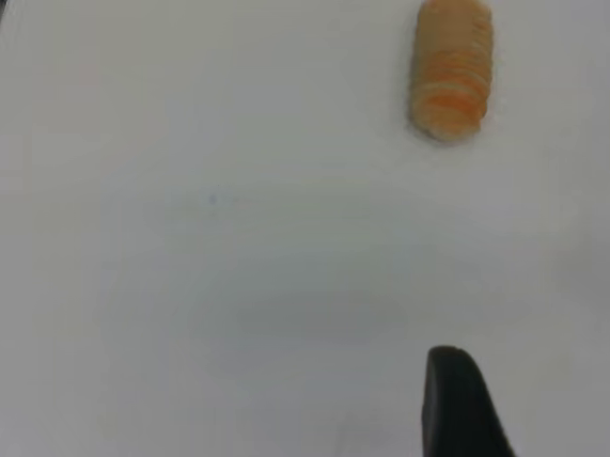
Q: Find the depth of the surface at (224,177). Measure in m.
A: 0.530 m
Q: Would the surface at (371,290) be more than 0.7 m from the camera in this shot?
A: no
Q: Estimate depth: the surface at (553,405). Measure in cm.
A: 43.1 cm
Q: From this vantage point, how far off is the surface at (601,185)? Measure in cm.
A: 51.7 cm
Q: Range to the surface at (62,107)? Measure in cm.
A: 57.0 cm
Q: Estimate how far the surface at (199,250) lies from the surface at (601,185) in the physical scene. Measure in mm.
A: 317 mm
